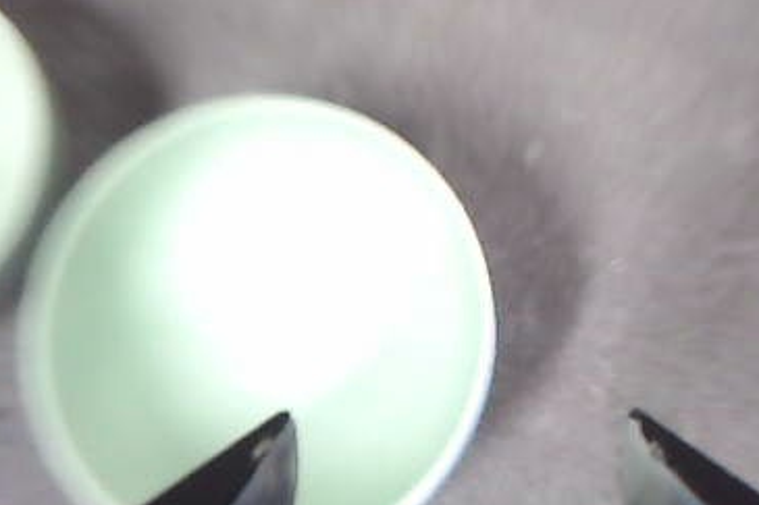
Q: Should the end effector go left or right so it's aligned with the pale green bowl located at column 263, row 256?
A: left
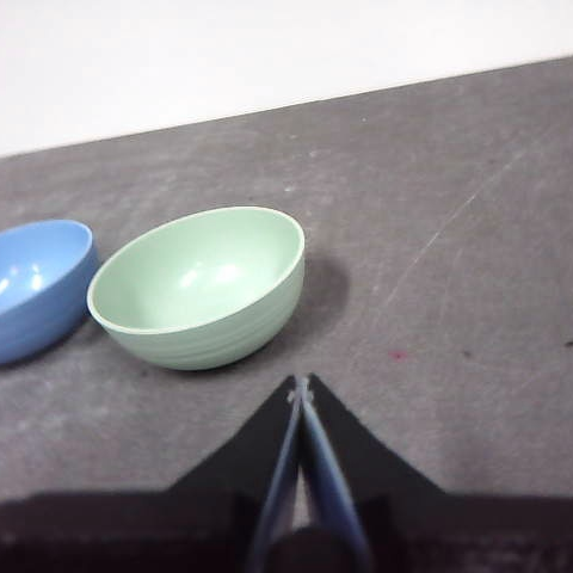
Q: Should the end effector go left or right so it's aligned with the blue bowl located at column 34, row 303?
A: left
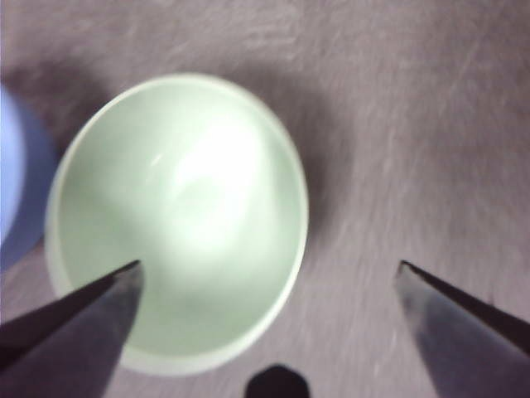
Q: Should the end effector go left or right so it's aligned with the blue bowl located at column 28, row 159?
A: left
